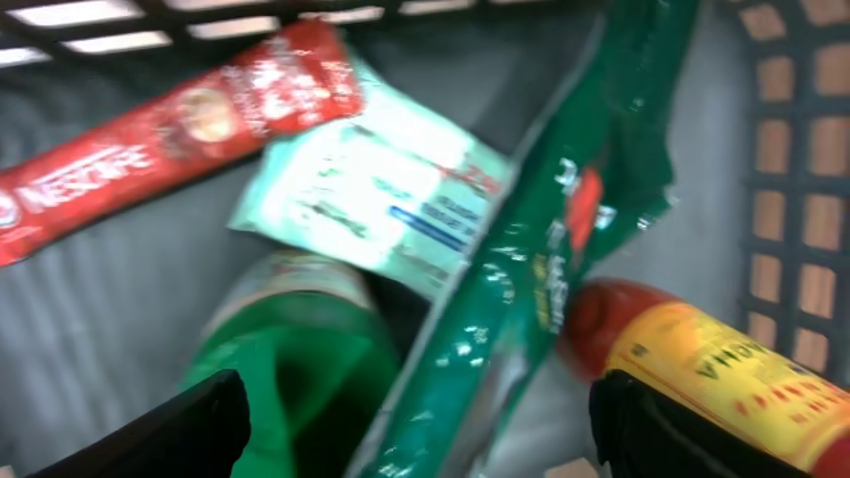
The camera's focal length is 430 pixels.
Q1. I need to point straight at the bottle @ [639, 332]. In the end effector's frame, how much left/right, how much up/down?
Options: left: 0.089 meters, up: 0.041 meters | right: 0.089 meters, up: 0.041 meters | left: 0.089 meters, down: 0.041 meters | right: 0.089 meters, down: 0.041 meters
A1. right: 0.089 meters, down: 0.041 meters

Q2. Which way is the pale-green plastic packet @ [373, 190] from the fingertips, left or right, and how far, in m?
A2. left: 0.019 meters

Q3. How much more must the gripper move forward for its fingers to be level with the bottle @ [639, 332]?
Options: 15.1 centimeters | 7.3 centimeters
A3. 7.3 centimeters

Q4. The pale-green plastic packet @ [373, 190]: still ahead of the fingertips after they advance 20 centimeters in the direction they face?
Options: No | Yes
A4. No

